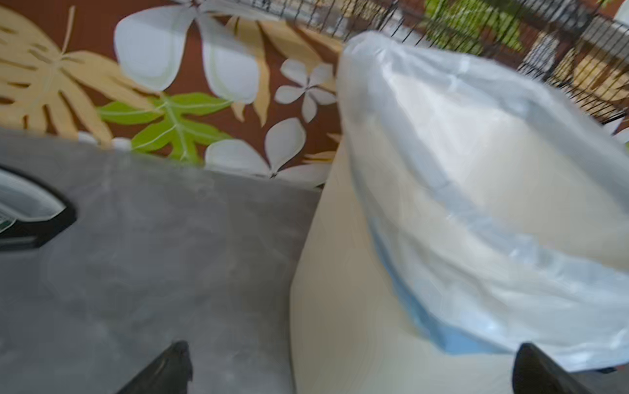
Which is nearer in depth, the spot at pixel x=252, y=313 or the spot at pixel x=355, y=239?

spot at pixel x=355, y=239

Determine whether the spot at pixel x=378, y=296 or the spot at pixel x=302, y=265 is closer to the camera.

spot at pixel x=378, y=296

Check which of the spot at pixel x=606, y=158 and the spot at pixel x=276, y=71 is farther from the camera.

spot at pixel x=276, y=71

Distance of the spot at pixel x=388, y=266 from the lens in cm? Just the number.

18.0

Please estimate how far the spot at pixel x=378, y=296 lies from the spot at pixel x=276, y=71. Give it in cm. Just the number.

37.4

